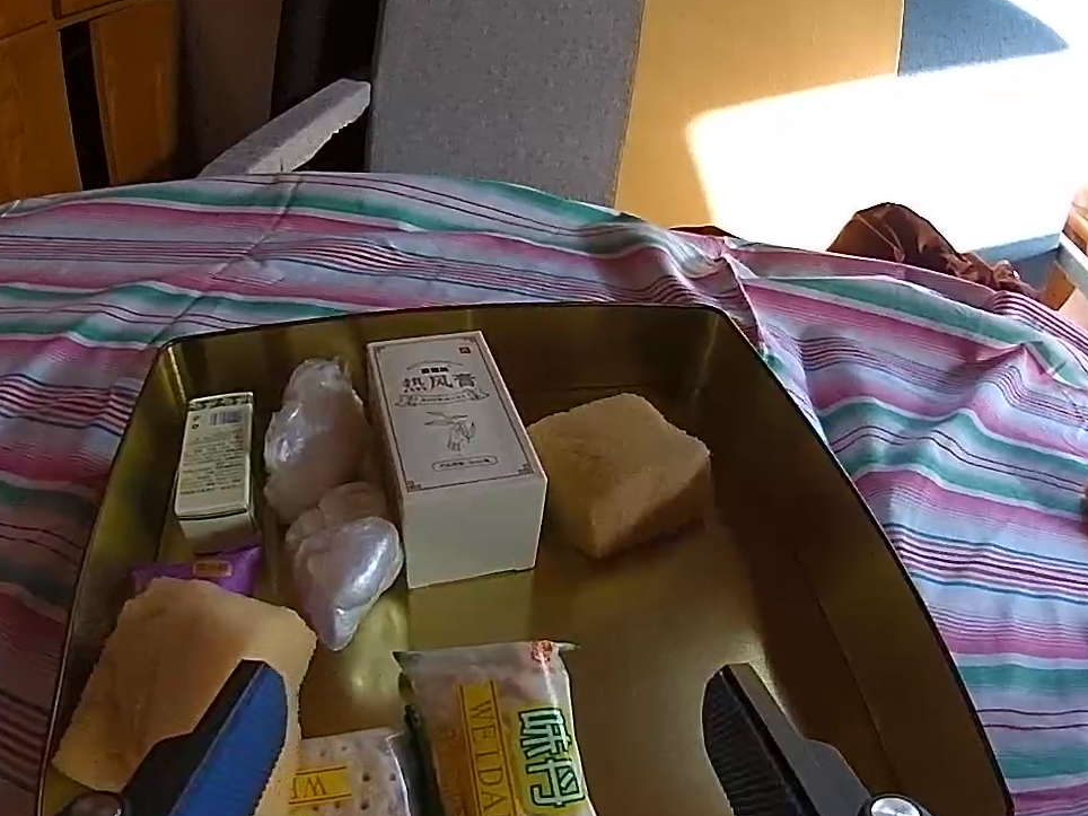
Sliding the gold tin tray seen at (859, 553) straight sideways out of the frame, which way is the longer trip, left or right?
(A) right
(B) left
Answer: B
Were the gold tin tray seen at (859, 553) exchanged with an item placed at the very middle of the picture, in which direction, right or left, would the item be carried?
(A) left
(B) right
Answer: B
